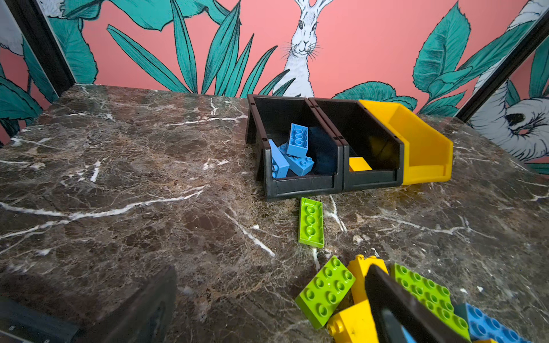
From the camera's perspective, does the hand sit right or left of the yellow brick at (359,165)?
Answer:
left
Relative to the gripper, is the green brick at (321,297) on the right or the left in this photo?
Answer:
right
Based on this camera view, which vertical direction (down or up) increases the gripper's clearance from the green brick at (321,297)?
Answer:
up
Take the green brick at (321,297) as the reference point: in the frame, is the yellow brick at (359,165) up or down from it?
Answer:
up
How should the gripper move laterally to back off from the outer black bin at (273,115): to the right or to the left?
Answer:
left
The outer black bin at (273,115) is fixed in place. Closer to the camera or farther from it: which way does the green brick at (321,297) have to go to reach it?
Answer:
farther
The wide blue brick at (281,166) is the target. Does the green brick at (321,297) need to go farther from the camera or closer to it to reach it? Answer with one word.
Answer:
farther
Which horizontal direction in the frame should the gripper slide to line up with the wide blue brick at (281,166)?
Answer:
right
